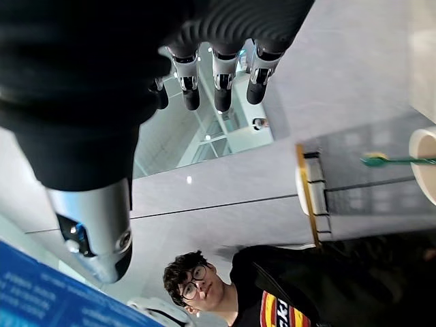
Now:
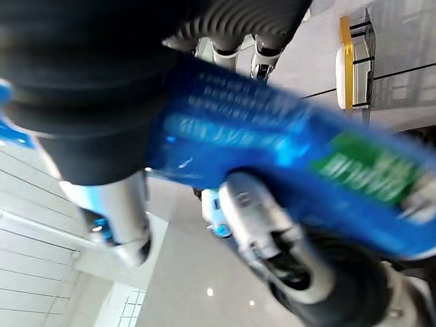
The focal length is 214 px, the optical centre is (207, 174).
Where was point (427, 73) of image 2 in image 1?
[375, 190]
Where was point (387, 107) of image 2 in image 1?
[347, 215]
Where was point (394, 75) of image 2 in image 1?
[347, 189]
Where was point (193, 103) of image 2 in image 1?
moved
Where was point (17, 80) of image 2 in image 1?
on the gripper
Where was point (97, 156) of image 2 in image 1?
on the gripper
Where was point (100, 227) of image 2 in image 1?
on the gripper
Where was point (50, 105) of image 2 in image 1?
on the gripper
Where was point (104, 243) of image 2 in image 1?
on the gripper
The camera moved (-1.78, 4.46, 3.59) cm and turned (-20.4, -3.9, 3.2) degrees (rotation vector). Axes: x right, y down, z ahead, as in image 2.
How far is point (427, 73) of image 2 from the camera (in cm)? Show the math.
In image 1: (375, 190)
Lens distortion: small
Corrected for the turn = (375, 190) rotated by (20.4, 3.9, -3.2) degrees = (407, 100)
Parallax in y = 100 - 73 = 27 px
Pixels from centre = 100 - 174 = -74 px
Depth = (focal length × move down - pixels from centre × move ahead) / parallax = (214 × 4.46 - (-74) × 3.59) / 27 = (954.44 - (-265.66)) / 27 = 1220.1 / 27 = 45.2 cm
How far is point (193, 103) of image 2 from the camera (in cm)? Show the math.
In image 1: it moved, so can't triangulate
Estimated depth ≈ 7.8 cm
